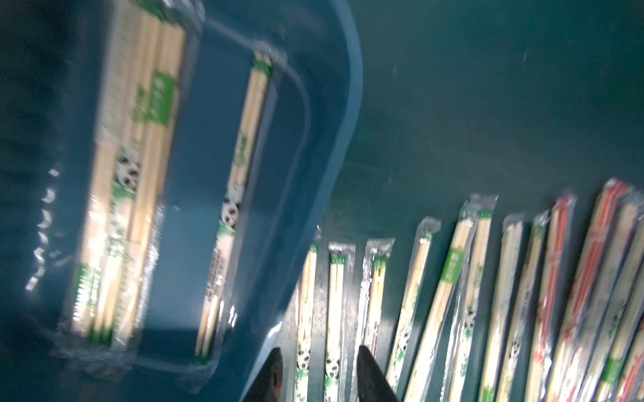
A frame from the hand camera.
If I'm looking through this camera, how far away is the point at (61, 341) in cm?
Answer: 15.4
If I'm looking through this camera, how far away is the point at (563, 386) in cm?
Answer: 22.7
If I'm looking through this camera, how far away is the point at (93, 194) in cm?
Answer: 14.4
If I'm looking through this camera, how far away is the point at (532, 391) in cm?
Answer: 22.3
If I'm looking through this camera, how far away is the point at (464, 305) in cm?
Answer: 19.5
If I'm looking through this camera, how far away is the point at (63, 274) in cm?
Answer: 15.0
